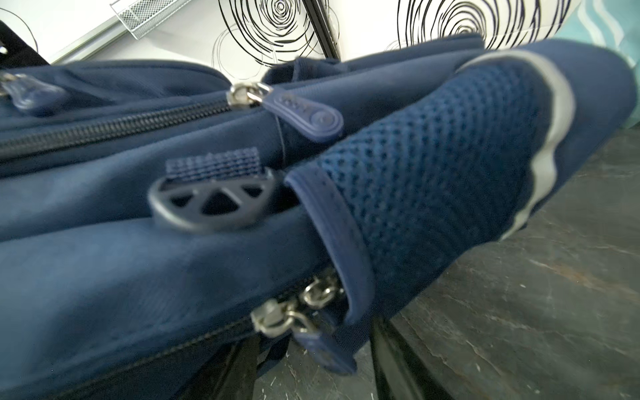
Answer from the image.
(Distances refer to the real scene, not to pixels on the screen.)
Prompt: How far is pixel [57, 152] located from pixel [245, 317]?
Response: Close to 85mm.

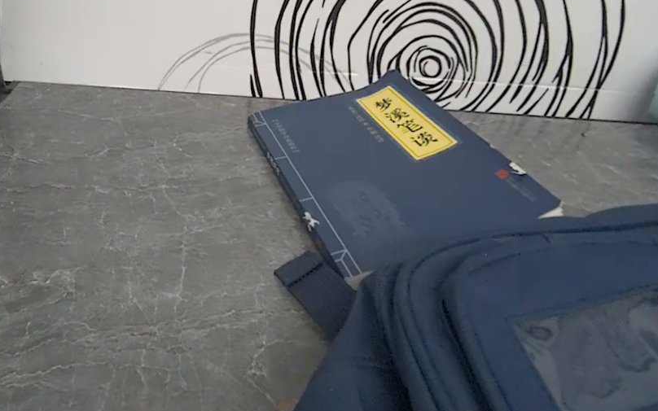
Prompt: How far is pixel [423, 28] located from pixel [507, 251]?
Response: Close to 313mm.

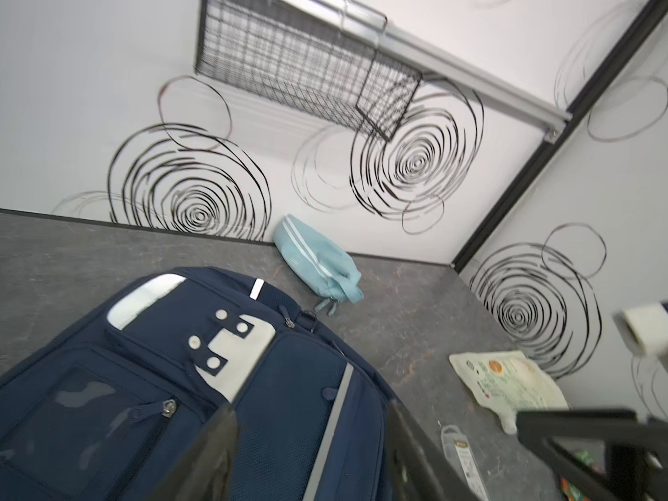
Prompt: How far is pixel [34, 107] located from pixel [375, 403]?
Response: Close to 660mm.

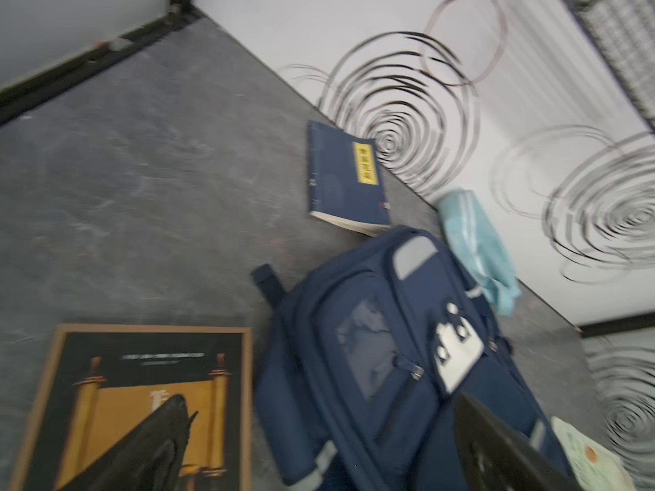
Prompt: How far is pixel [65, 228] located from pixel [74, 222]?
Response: Close to 8mm.

